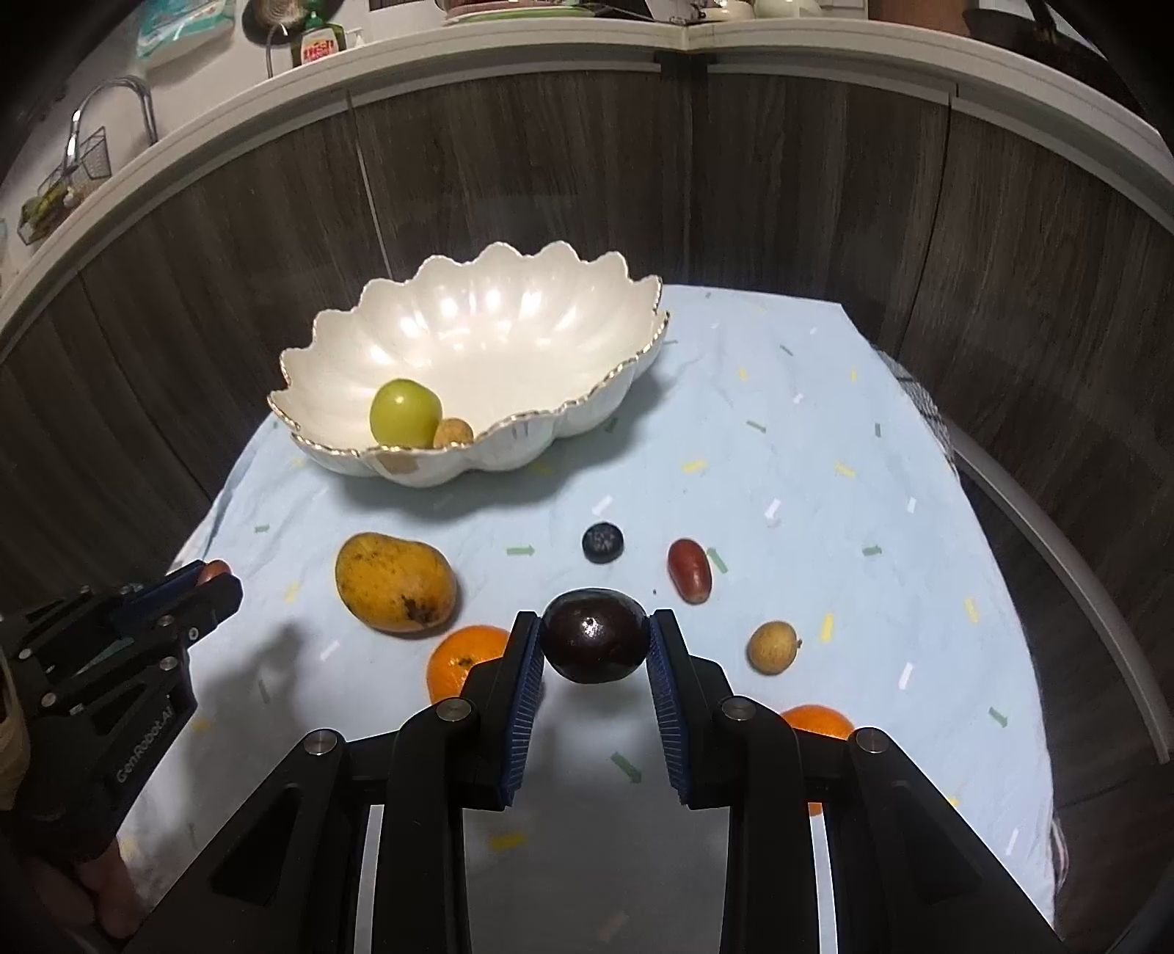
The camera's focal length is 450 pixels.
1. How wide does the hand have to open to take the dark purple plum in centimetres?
2.7
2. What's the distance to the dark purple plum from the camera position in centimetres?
10.5
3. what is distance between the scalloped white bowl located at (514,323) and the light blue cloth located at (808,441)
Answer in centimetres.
26.1
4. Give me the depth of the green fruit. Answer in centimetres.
24.9
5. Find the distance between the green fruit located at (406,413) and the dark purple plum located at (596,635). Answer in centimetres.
20.3
